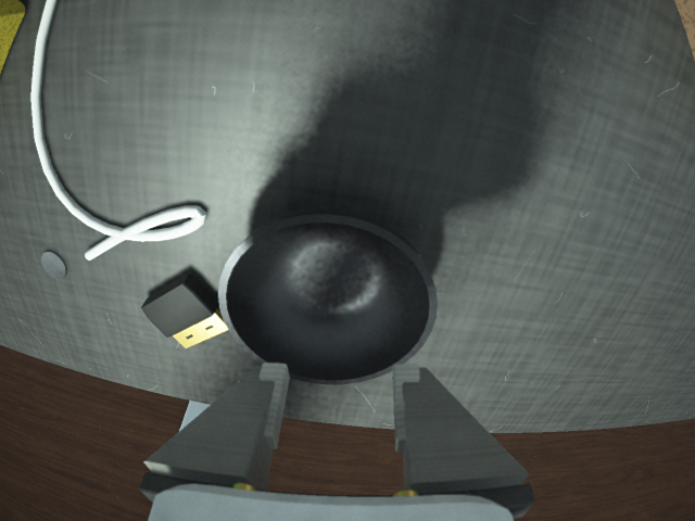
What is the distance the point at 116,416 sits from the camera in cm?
52.3

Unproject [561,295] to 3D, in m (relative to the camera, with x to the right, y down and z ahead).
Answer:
(0.107, 0.018, 0.178)

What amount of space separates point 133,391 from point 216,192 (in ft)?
1.87

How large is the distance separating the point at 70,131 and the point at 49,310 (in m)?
0.12

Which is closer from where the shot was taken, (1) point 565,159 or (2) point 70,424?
(1) point 565,159

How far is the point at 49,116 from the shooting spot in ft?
0.43

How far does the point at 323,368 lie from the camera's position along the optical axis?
0.17m

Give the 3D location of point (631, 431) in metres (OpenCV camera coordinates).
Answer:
(0.591, 0.360, 0.628)

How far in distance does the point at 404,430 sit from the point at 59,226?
183mm

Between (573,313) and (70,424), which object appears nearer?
(573,313)

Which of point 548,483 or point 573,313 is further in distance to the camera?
point 548,483

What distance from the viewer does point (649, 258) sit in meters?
0.16

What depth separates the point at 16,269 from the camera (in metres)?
0.18

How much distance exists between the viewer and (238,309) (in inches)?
6.16

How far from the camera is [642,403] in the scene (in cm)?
23.5

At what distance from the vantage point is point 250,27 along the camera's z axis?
0.388 ft

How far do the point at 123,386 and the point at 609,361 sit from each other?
26.38 inches
